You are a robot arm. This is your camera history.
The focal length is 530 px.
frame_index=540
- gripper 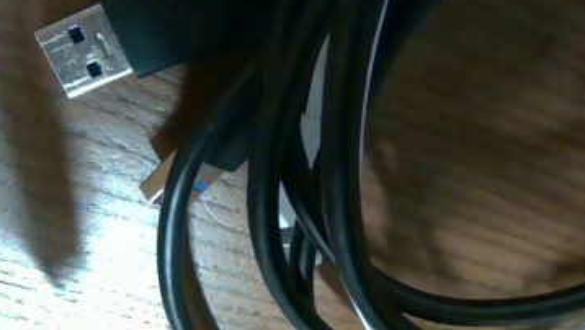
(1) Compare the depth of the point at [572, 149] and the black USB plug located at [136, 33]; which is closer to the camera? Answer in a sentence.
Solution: In this photo, of the point at [572, 149] and the black USB plug located at [136, 33], the one closer to the camera is the black USB plug located at [136, 33].
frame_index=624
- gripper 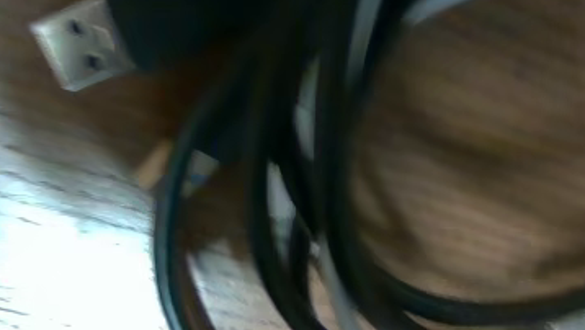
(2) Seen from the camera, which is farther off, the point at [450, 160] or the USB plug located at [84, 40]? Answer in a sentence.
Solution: Between the USB plug located at [84, 40] and the point at [450, 160], the one that lies farther from the camera is the point at [450, 160].
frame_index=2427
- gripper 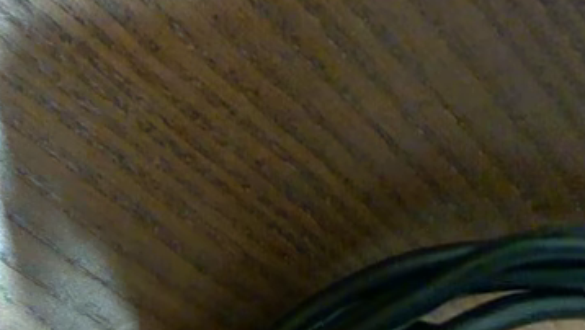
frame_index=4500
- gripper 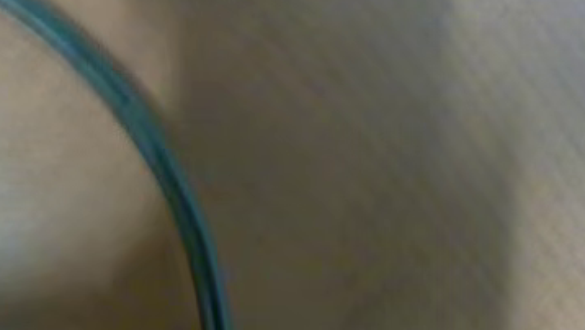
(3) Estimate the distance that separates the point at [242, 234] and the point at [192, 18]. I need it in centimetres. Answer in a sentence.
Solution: Going straight from the point at [242, 234] to the point at [192, 18] covers 4.1 cm.
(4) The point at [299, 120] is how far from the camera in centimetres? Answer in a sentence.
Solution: The distance between the lens and the point at [299, 120] is 10.5 cm.
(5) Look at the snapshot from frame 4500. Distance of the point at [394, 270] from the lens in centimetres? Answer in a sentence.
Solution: From where the picture was taken, the point at [394, 270] is about 11.4 cm away.
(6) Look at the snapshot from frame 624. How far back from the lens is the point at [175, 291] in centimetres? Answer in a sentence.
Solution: Looking through the camera, the point at [175, 291] is about 10.6 cm away.
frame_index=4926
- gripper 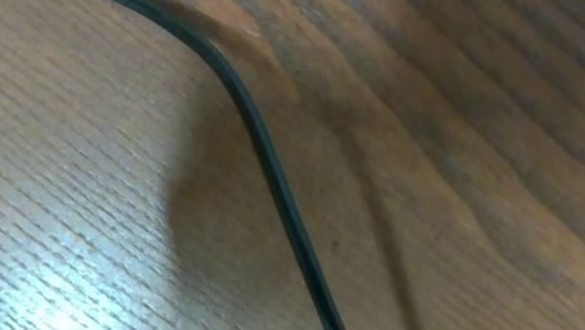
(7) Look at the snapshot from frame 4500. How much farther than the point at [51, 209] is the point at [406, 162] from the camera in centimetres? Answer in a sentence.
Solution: From the viewpoint, the point at [406, 162] is farther than the point at [51, 209] by approximately 3.1 cm.
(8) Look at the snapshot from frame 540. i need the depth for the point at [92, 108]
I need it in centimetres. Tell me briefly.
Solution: The point at [92, 108] is at a depth of 9.2 cm.
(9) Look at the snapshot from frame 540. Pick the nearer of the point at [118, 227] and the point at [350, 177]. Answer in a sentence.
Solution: From the camera's viewpoint, the closer of the point at [118, 227] and the point at [350, 177] is the point at [350, 177].
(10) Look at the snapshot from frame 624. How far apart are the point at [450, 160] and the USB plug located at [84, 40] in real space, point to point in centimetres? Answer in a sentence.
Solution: From the point at [450, 160] to the USB plug located at [84, 40] it is 7.5 cm.
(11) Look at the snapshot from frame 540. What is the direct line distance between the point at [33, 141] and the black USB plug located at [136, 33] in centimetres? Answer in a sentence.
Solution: The segment joining the point at [33, 141] and the black USB plug located at [136, 33] has a length of 2.8 cm.
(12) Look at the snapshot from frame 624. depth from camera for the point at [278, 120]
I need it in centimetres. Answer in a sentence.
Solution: The camera is separated from the point at [278, 120] by 8.6 cm.
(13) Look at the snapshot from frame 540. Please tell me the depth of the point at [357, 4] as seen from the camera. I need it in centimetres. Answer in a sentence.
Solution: The distance between the lens and the point at [357, 4] is 7.0 cm.
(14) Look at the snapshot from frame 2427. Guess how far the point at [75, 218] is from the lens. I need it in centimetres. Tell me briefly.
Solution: The depth at the point at [75, 218] is 7.3 cm.
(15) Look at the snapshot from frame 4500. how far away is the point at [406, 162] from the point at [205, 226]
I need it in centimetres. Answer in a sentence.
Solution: A straight line from the point at [205, 226] to the point at [406, 162] would be 4.6 cm long.
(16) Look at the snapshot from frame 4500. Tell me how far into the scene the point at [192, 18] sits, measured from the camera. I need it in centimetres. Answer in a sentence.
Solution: By my estimate, the point at [192, 18] is 9.7 cm from the camera.
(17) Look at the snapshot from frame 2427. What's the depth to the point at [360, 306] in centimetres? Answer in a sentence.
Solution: The point at [360, 306] lies at roughly 8.4 cm from the camera.
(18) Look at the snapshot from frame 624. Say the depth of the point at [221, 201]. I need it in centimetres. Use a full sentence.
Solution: The distance from the camera to the point at [221, 201] comes out to 10.6 cm.
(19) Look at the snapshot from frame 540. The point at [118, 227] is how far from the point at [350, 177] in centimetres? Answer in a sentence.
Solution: The segment joining the point at [350, 177] and the point at [118, 227] has a length of 5.2 cm.
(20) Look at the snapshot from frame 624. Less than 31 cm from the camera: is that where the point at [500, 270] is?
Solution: yes
